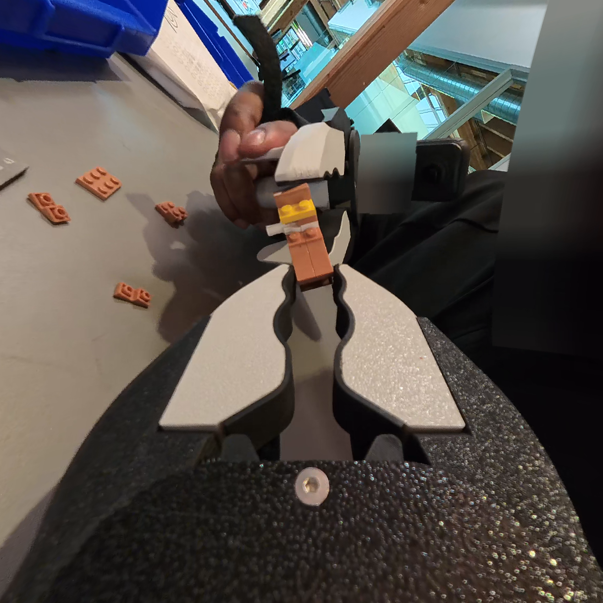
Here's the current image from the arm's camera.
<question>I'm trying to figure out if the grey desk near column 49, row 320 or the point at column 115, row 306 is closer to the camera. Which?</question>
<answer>The grey desk near column 49, row 320.</answer>
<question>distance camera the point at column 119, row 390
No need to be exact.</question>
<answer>13 cm.</answer>
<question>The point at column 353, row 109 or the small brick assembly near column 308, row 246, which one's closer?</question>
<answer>The small brick assembly near column 308, row 246.</answer>
